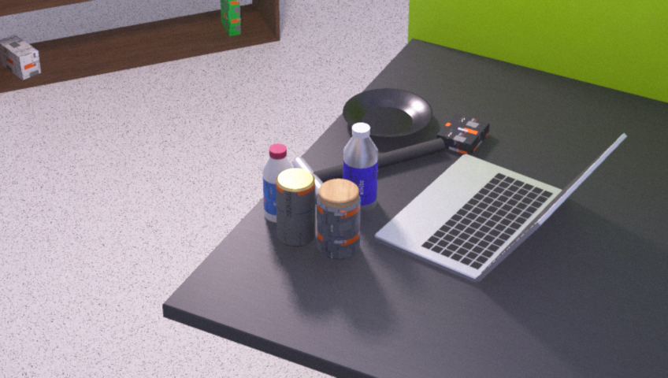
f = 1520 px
the plate at [388, 112] distance from viewpoint: 2.92 metres
distance camera to the spot at pixel [48, 298]: 3.71 metres
the spot at pixel [201, 274] depth: 2.52 metres
